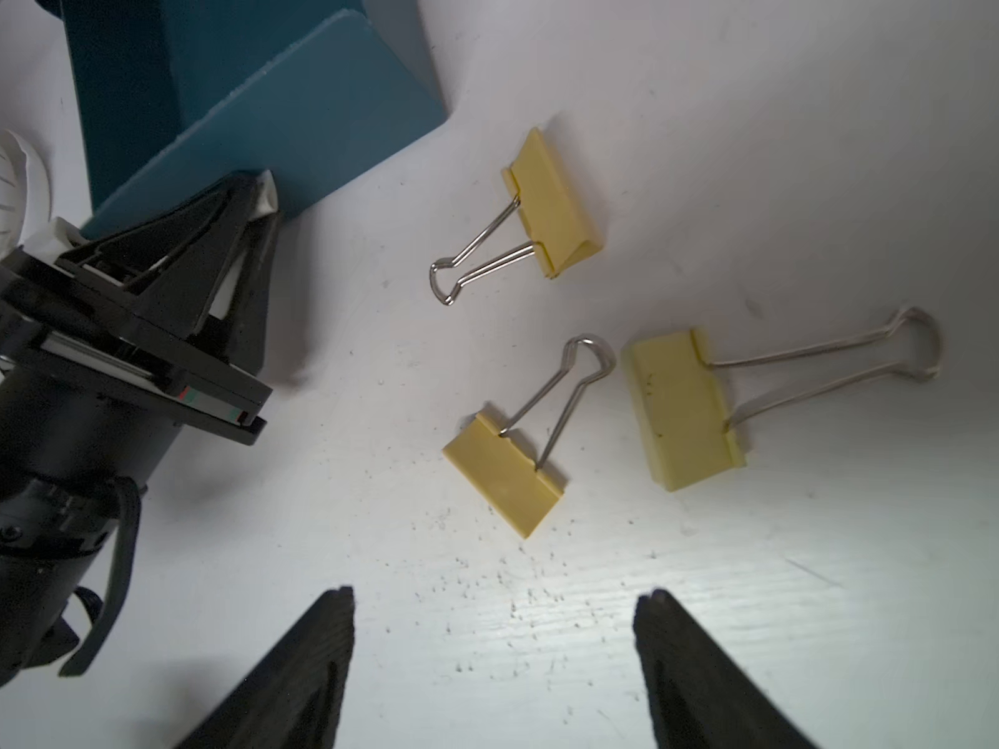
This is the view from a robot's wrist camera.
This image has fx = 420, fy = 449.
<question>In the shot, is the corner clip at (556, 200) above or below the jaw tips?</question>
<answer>above</answer>
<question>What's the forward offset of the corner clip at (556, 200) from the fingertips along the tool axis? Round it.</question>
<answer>12 centimetres</answer>
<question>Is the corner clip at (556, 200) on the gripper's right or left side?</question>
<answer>right</answer>
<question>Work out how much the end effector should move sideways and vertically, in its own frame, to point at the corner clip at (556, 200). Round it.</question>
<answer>right: 3 centimetres, up: 7 centimetres</answer>
